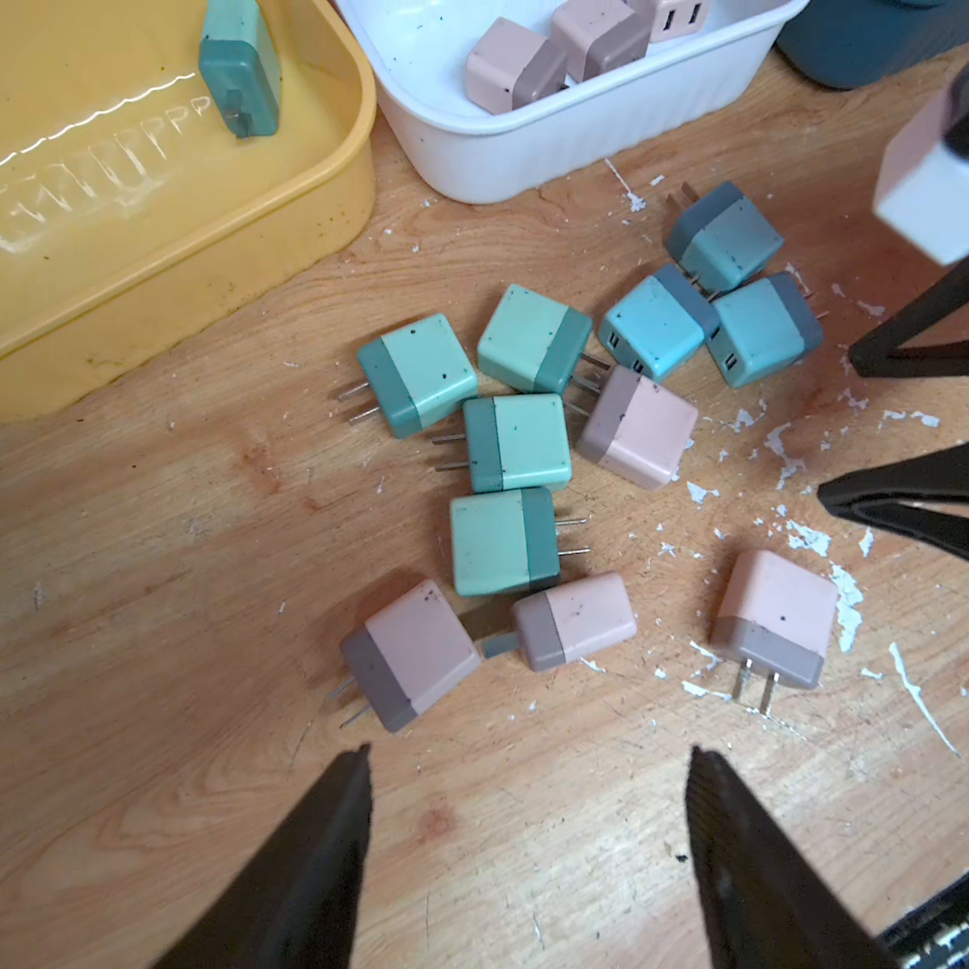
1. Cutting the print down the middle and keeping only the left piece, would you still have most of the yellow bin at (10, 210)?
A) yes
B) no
A
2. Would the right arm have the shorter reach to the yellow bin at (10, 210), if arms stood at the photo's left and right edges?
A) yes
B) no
B
